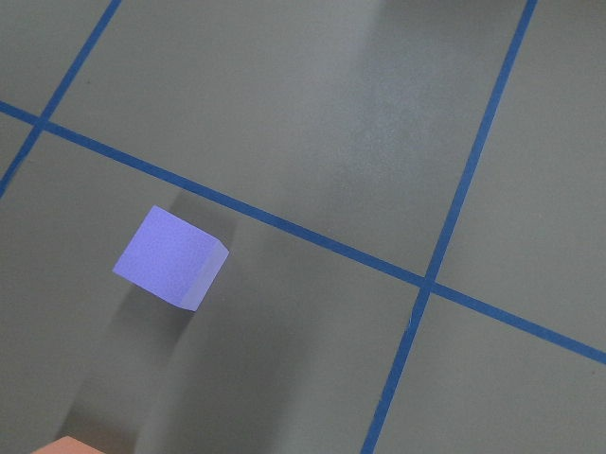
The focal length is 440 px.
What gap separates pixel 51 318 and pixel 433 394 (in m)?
0.347

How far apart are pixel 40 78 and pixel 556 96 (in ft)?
1.724

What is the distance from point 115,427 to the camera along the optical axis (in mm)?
373

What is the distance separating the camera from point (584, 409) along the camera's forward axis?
0.384 meters

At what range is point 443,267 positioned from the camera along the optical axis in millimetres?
408

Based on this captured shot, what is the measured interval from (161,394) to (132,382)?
0.092ft

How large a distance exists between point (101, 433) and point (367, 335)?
9.62 inches

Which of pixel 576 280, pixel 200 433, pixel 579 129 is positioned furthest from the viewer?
pixel 579 129

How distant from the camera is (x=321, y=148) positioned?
0.430m

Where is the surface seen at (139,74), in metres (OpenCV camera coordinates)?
(-0.166, -0.154, 0.443)

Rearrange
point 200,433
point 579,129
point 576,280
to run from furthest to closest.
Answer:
point 579,129
point 576,280
point 200,433

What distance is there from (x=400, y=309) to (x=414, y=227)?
0.079 m

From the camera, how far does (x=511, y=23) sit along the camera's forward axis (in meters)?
0.464

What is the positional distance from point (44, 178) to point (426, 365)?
0.398m

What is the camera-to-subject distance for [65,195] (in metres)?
0.415

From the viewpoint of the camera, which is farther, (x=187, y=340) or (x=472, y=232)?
(x=472, y=232)

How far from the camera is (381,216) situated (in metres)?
0.417

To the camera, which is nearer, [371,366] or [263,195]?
[371,366]

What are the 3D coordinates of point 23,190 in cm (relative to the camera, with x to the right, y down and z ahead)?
(-26.7, -3.3, 41.5)

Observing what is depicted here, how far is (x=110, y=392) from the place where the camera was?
37.9 cm

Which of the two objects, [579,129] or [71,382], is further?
[579,129]

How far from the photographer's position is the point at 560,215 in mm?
421

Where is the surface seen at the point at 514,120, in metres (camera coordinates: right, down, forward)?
(0.213, -0.106, 0.440)
